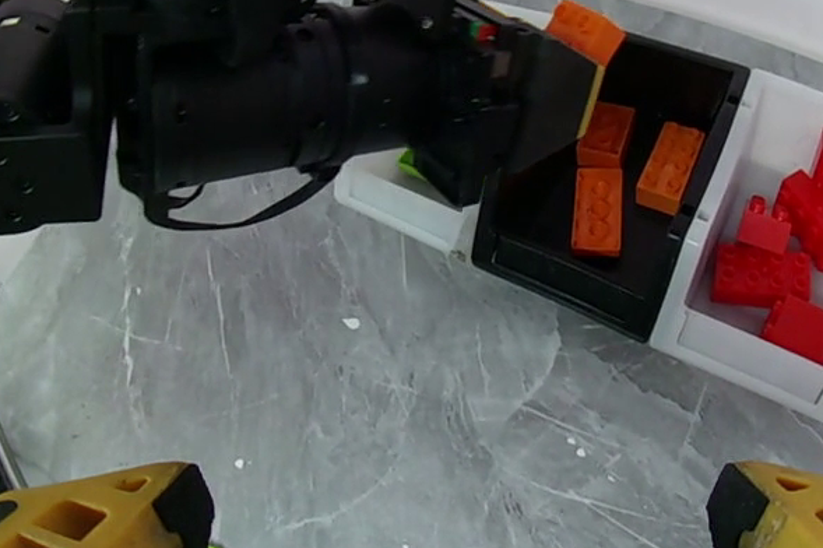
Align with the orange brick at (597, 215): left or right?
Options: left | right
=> right
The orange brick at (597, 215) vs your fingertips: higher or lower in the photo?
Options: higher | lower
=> higher
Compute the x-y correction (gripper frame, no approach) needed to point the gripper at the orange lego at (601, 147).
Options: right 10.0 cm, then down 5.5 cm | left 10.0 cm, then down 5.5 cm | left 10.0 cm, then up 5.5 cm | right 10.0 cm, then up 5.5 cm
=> right 10.0 cm, then down 5.5 cm
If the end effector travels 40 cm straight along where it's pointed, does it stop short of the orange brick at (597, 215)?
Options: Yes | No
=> No
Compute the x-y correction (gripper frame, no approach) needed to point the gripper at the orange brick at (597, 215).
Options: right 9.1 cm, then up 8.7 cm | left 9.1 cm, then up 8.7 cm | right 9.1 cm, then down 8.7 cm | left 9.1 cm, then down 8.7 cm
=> right 9.1 cm, then down 8.7 cm
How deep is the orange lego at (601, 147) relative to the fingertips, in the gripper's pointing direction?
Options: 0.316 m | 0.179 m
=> 0.316 m
